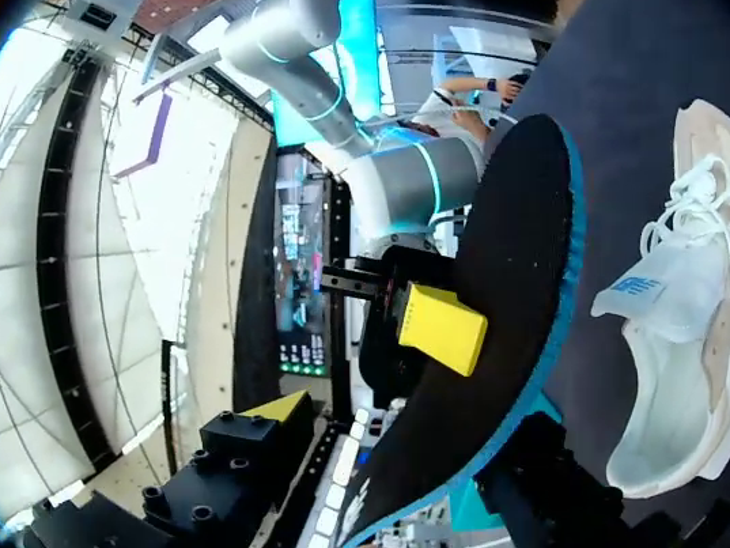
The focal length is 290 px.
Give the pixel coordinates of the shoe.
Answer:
(687,335)

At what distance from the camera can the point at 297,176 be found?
6436mm

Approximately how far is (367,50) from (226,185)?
4856 mm

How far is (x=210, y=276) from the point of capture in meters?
5.134

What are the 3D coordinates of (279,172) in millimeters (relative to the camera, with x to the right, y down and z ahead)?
(-2078, -2451, 6419)

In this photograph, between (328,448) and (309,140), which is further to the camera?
(328,448)

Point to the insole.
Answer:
(503, 294)

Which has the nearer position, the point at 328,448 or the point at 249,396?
the point at 249,396

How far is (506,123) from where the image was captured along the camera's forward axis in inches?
24.61

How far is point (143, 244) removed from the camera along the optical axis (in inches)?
149.24

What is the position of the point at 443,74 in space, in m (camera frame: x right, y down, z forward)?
(0.641, -1.735, 1.977)

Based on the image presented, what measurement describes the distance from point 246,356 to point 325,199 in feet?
13.169

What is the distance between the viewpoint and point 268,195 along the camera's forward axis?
6.184 meters

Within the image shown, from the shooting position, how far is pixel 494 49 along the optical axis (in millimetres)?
1267

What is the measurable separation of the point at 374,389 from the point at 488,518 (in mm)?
478

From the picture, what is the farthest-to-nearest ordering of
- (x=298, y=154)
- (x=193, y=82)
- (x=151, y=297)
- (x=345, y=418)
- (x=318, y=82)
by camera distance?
(x=345, y=418)
(x=298, y=154)
(x=151, y=297)
(x=193, y=82)
(x=318, y=82)

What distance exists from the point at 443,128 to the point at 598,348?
3.452 ft

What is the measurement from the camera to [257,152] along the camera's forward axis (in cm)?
558.6

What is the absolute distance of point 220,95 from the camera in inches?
161.49
